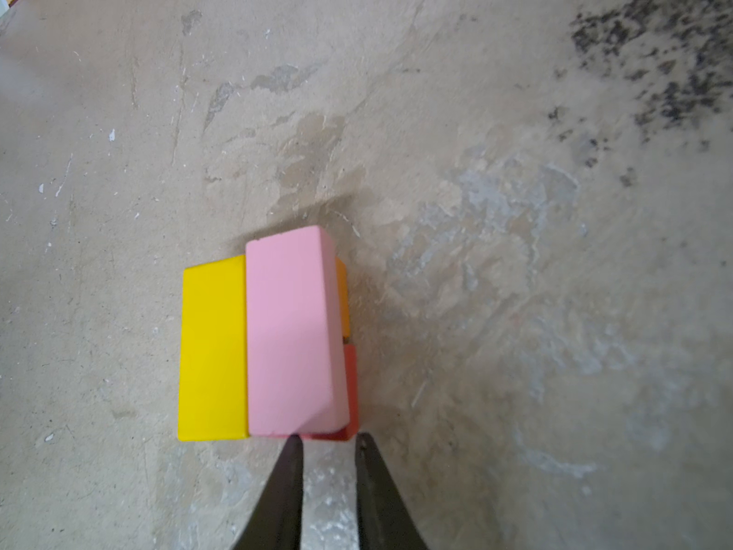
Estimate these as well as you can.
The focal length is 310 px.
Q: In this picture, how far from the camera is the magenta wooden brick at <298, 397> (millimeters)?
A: About 94 mm.
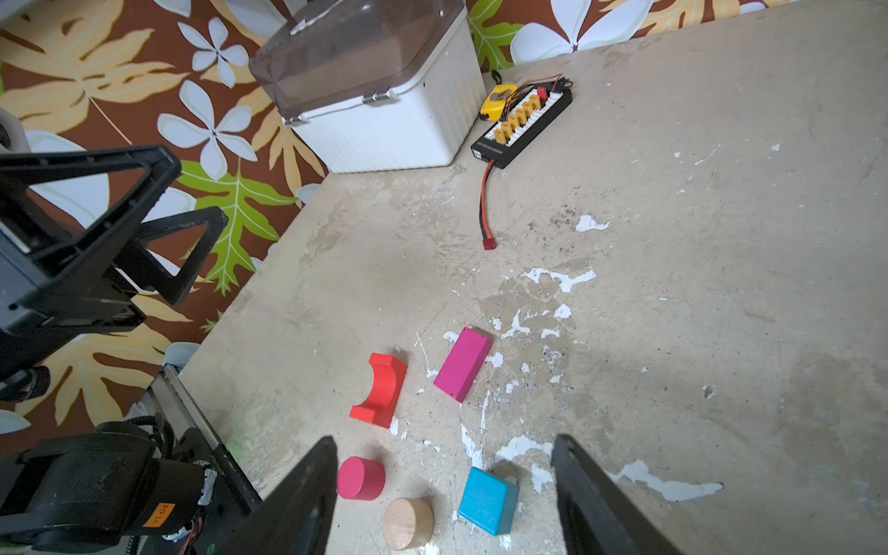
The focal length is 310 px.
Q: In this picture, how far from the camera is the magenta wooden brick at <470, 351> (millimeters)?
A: About 295 mm.
